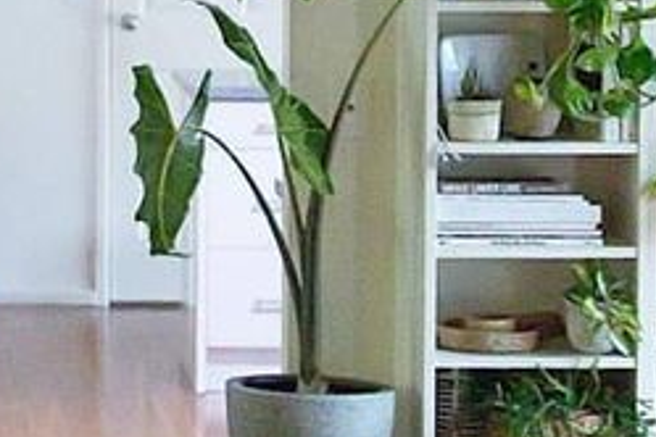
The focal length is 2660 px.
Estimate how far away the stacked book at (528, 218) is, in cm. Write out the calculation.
Opposite edges: (433, 217), (603, 217)
Real size: about 30.0 cm
Size in pixels = 603 - 433 = 170 px
Distance = focal length * real size / size in pixels = 2660 * 30.0 / 170 = 469.4 cm
